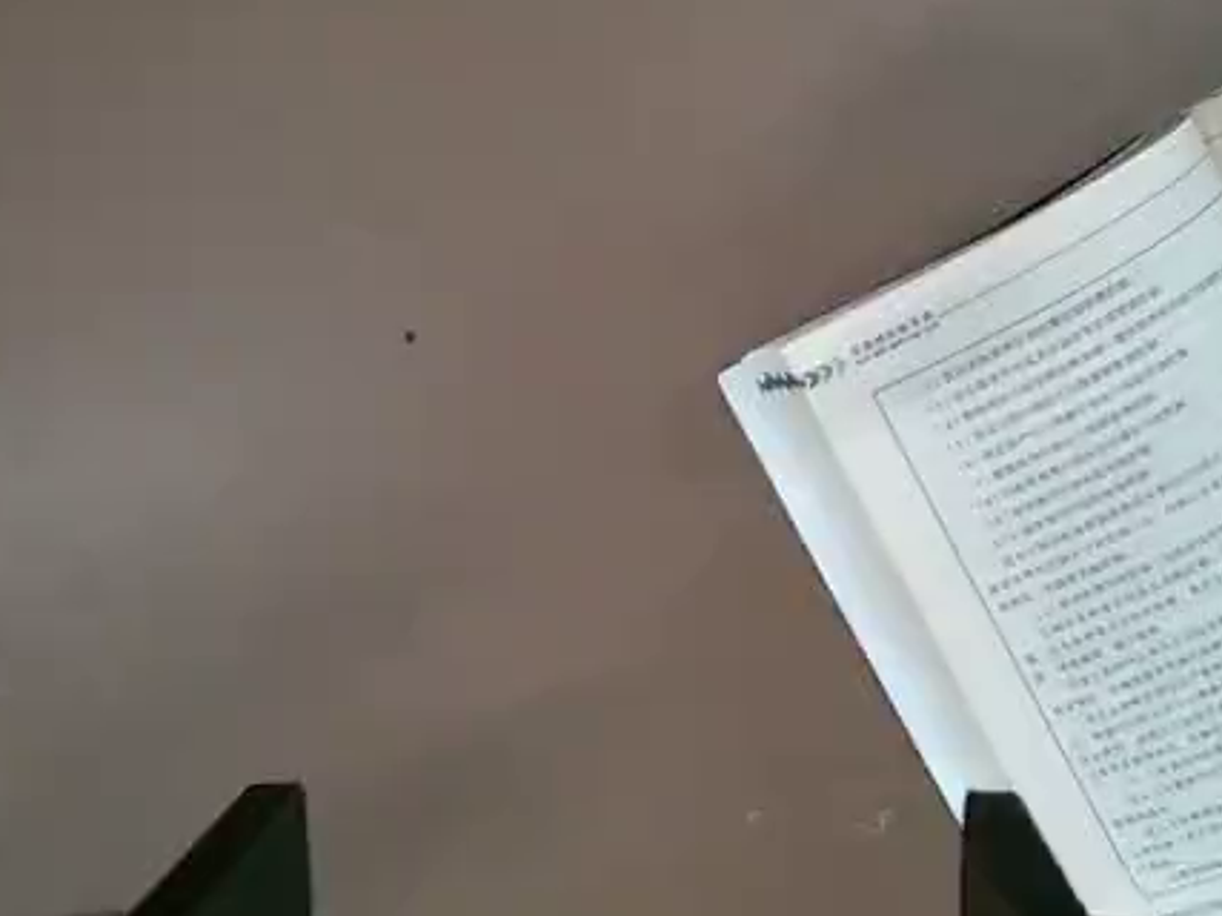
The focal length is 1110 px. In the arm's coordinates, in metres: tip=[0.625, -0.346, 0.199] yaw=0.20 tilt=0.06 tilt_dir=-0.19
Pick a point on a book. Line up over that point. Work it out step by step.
Book: pixel (1194, 493)
Where the gripper would land: (650, 509)
Error right in the picture: about 0.158 m
Error up in the picture: about 0.011 m
Picture right, in the arm's axes = (cos(yaw), sin(yaw)) = (cos(0.20), sin(0.20)) = (0.980, 0.199)
Picture up, in the arm's axes = (-sin(yaw), cos(yaw)) = (-0.199, 0.980)
Move = error right * picture right + error up * picture up = 0.158 * (0.980, 0.199) + 0.011 * (-0.199, 0.980) = (0.153, 0.042) m
New position = tip + move = (0.625, -0.346) + (0.153, 0.042) = (0.778, -0.304) m
Distance to move = sqrt(0.153^2 + 0.042^2) = 0.159 m
Already lined up (within 0.02 m)? 0.159 >= 0.02, so no
